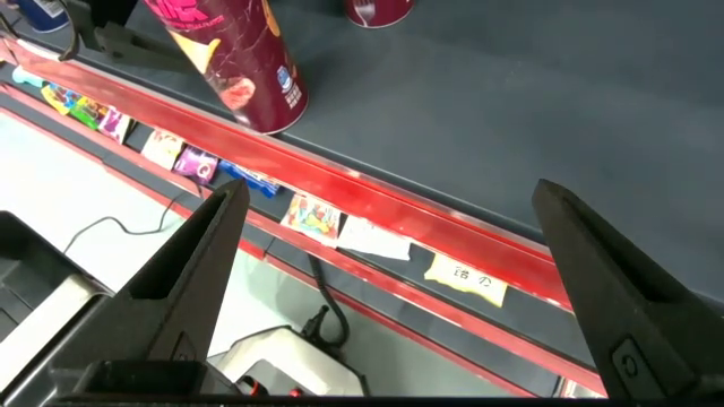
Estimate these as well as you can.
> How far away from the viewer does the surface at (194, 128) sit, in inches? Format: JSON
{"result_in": 13.4}
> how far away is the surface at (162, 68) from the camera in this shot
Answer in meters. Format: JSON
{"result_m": 0.340}
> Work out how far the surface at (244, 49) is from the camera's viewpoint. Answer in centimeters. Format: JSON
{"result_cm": 21.2}
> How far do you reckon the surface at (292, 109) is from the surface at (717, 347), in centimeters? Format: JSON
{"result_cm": 25.8}
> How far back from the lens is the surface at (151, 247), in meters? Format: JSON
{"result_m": 1.431}
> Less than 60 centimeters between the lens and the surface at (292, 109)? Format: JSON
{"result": true}
